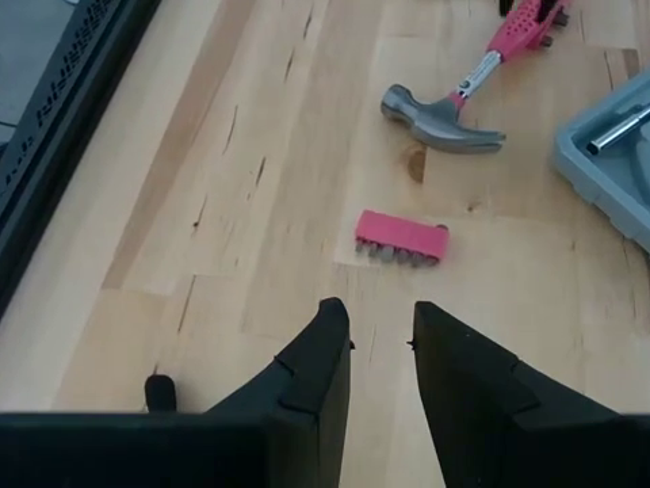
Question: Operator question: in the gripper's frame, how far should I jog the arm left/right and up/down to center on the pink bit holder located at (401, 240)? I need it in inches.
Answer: Right 0.8 in and down 0.9 in.

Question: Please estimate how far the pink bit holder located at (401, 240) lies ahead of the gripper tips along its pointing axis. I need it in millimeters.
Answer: 131 mm.

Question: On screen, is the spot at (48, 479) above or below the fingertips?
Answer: Below.

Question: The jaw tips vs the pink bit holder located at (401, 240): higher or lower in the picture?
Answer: Lower.

